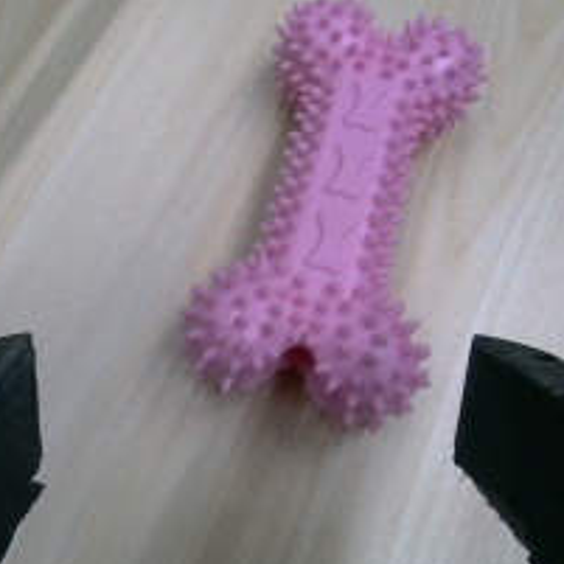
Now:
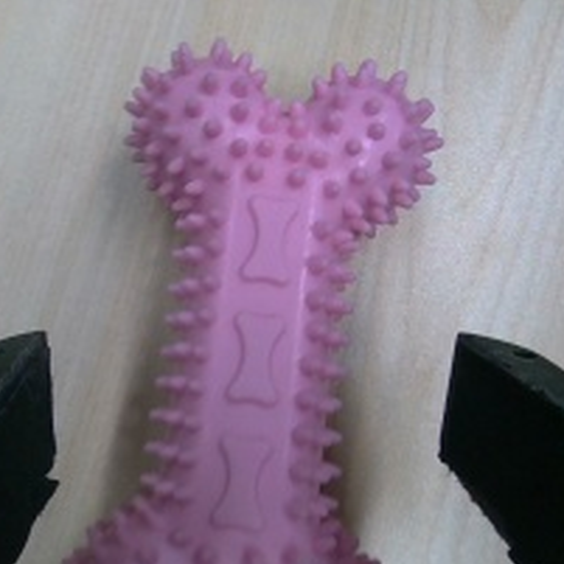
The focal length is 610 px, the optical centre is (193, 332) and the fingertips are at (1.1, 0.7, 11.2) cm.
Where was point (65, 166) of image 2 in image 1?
[216, 80]
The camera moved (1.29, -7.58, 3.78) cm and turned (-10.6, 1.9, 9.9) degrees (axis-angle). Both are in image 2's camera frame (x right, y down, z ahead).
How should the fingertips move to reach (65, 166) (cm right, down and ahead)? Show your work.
Same point in image 1: (216, 80)
Lens distortion: small
Corrected for the turn = (216, 80) rotated by (10.6, -1.9, -9.9) degrees = (139, -63)
Disparity in y = -63 - 166 = -229 px
Pixels from centre = -63 - 332 = -395 px
Depth = (focal length · move down - pixels from centre · move ahead) / disparity = (610 · (-7.58) - (-395) · 3.78) / (-229) = (-4623.8 - (-1493.1)) / (-229) = -3130.7 / (-229) = 13.7 cm
Right of the camera = (x - centre x) · depth / focal length = (65 - 193) · 13.7 / 610 = -2.9 cm
Down from the camera = (y - centre y) · depth / focal length = (166 - 332) · 13.7 / 610 = -3.7 cm
From the fingertips = (right, down, depth) - fingertips = (-2.9, -3.7, 13.7) - (1.1, 0.7, 11.2) = (-4.0, -4.4, 2.5) cm
Would closing now pinch that exact spot? no
